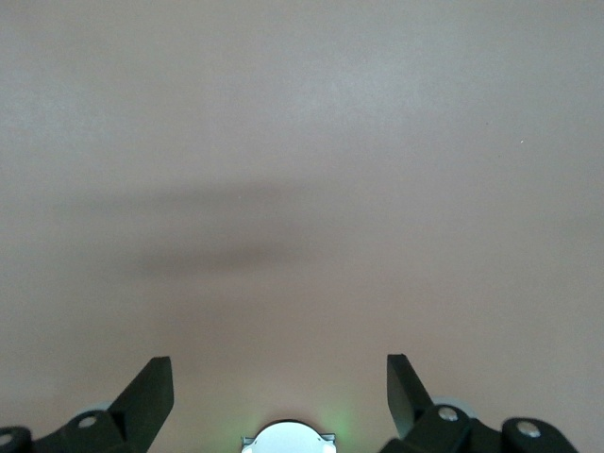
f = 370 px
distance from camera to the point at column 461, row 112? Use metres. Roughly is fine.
0.57 meters.
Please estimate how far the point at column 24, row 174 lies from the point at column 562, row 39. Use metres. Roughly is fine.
Straight line: 0.87 meters.
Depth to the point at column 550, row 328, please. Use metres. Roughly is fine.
About 0.67 meters.
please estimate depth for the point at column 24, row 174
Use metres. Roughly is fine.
The depth is 0.59 meters.
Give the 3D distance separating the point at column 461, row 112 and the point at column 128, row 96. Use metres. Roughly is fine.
Around 0.52 meters, point to point.
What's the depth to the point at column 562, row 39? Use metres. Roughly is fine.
It's roughly 0.54 meters from the lens.
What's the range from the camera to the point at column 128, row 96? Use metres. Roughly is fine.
The point at column 128, row 96 sits about 0.56 meters away.
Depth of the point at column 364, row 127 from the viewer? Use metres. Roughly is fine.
0.57 meters.
